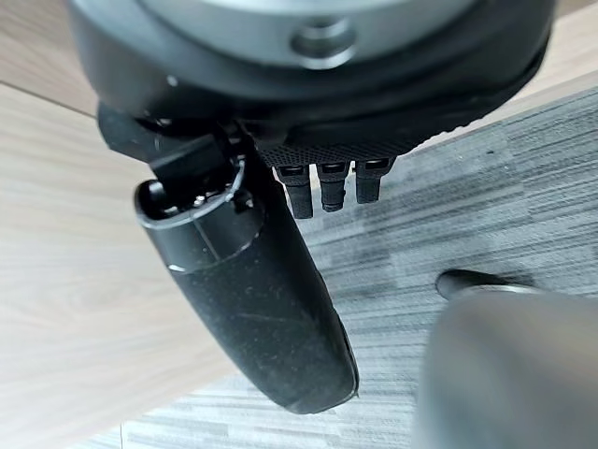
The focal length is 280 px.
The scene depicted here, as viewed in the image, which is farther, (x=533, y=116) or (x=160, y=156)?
(x=533, y=116)

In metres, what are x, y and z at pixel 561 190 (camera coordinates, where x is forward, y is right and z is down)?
(0.505, 0.472, -0.079)

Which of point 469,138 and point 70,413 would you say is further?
point 469,138

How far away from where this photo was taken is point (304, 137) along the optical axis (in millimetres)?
68

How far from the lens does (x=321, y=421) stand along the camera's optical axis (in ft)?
2.376

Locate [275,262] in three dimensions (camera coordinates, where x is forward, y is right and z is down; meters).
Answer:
(0.064, -0.005, 0.006)

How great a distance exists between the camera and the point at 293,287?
69 mm

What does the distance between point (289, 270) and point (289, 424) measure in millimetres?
870

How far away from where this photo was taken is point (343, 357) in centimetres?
8.7

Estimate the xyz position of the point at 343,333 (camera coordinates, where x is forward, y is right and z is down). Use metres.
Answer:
(0.094, 0.015, 0.033)

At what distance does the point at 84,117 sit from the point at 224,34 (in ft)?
1.407

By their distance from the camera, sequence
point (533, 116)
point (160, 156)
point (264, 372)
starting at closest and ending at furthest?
point (160, 156), point (264, 372), point (533, 116)

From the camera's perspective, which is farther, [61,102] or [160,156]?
[61,102]

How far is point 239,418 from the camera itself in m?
0.867

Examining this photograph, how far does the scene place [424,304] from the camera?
1.987ft

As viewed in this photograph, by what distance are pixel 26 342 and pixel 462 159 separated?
2.468 feet

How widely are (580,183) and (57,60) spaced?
0.816 metres

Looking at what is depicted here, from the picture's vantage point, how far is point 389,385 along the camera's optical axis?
0.641 metres

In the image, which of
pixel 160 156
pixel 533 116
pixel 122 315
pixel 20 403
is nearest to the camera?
pixel 160 156

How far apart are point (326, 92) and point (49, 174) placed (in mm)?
412

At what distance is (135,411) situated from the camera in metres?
0.426

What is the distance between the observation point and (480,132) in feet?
1.862
